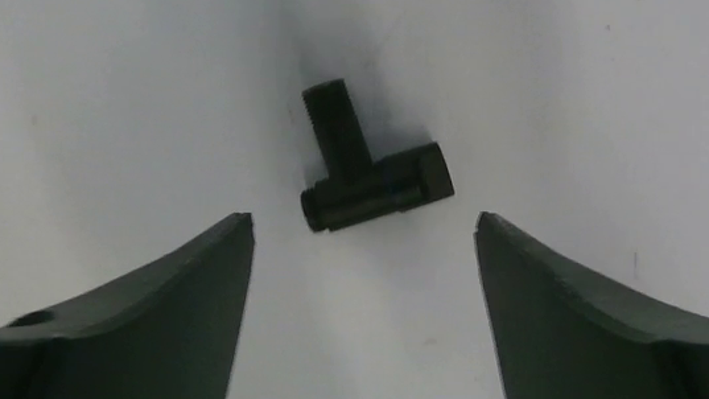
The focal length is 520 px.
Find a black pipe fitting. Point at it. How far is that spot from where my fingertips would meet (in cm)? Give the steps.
Where the fingertips would meet: pixel (363, 224), depth: about 14.9 cm
Black pipe fitting: pixel (363, 189), depth: about 21.4 cm
Ahead = object depth - fingertip depth = 21.4 - 14.9 = 6.5 cm
Right of the fingertips: about 0.0 cm
Down from the fingertips: about -0.7 cm
Distance = sqrt(ahead^2 + right^2 + down^2) = sqrt(6.5^2 + 0.0^2 + (-0.7)^2) = 6.5 cm
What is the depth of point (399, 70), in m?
0.226
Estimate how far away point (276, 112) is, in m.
0.231
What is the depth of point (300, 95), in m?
0.229
